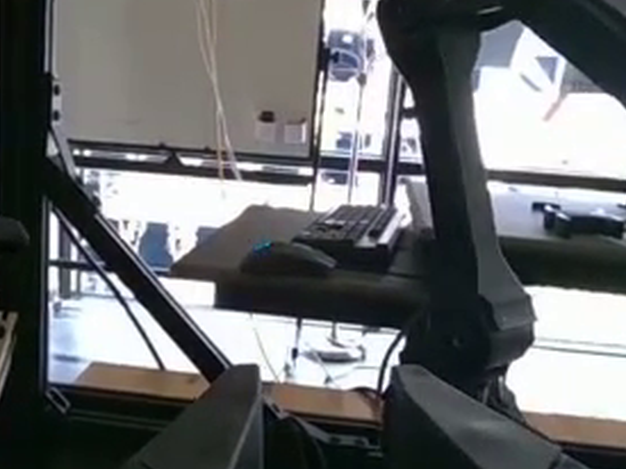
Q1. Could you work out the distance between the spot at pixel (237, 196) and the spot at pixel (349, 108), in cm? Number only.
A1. 62

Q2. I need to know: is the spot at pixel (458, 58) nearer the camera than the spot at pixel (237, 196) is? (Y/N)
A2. Y

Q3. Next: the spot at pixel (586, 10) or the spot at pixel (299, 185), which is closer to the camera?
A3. spot at pixel (586, 10)

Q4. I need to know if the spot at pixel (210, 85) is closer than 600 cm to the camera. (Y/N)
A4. Y

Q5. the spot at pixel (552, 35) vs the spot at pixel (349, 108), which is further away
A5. spot at pixel (349, 108)

